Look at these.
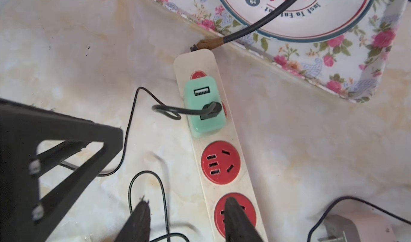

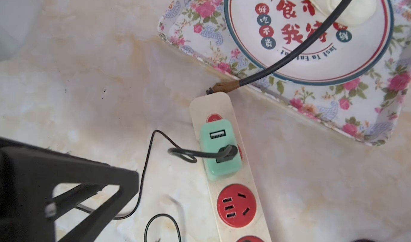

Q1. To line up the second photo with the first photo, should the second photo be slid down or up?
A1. Up

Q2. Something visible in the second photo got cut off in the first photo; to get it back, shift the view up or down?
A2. Up

